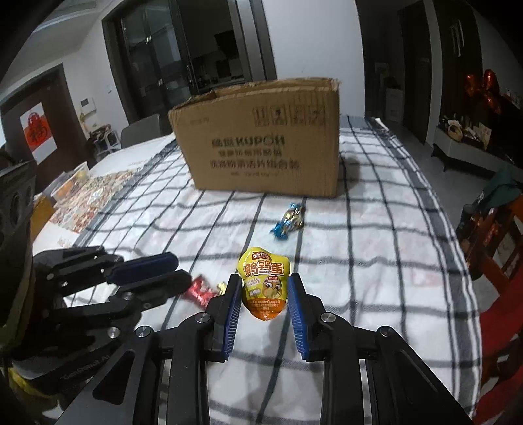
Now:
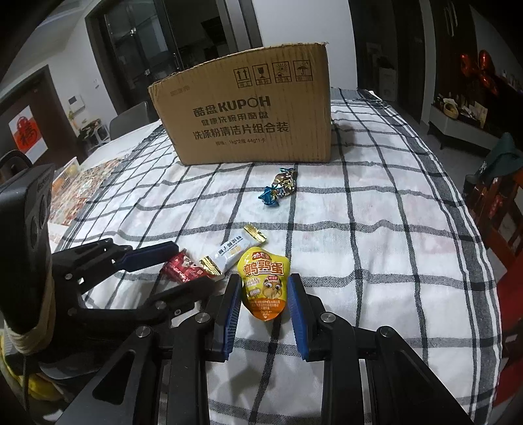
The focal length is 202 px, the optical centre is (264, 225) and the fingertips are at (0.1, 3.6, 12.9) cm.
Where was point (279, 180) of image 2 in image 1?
[288, 216]
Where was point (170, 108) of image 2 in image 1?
[189, 136]
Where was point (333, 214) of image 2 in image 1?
[335, 250]
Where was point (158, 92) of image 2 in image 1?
[178, 119]
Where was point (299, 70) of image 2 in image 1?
[314, 115]
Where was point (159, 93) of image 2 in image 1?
[178, 120]
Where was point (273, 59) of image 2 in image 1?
[290, 102]
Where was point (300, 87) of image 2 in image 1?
[313, 130]
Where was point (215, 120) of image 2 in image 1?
[231, 152]
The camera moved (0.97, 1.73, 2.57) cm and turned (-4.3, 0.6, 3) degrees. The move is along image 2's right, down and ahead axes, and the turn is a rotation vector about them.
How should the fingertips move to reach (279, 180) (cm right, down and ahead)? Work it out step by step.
Match in image 1: (288, 216)
Lens distortion: small
Without the rotation = (288, 216) rotated by (4.3, -0.6, -3) degrees = (285, 200)
Disparity in y = 200 - 180 = 20 px
Pixels from centre = 200 - 225 = -25 px
Depth = (focal length · move down - pixels from centre · move ahead) / disparity = (202 · 1.73 - (-25) · 2.57) / 20 = (349.46 - (-64.25)) / 20 = 413.71 / 20 = 20.7 cm
Right of the camera = (x - centre x) · depth / focal length = (279 - 264) · 20.7 / 202 = 1.5 cm
Down from the camera = (y - centre y) · depth / focal length = (180 - 225) · 20.7 / 202 = -4.6 cm
From the fingertips = (right, down, depth) - fingertips = (1.5, -4.6, 20.7) - (0.1, 3.6, 12.9) = (1.4, -8.2, 7.8) cm
Between the fingers? no
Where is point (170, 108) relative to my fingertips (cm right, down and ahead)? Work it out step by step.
Match in image 1: (189, 136)
Lens distortion: too large to triangulate
Depth ≈ 21.7 cm
Right of the camera ≈ -12.6 cm
Down from the camera ≈ -15.7 cm
From the fingertips = (right, down, depth) - fingertips = (-12.6, -15.7, 21.7) - (0.1, 3.6, 12.9) = (-12.7, -19.3, 8.8) cm
Between the fingers? no
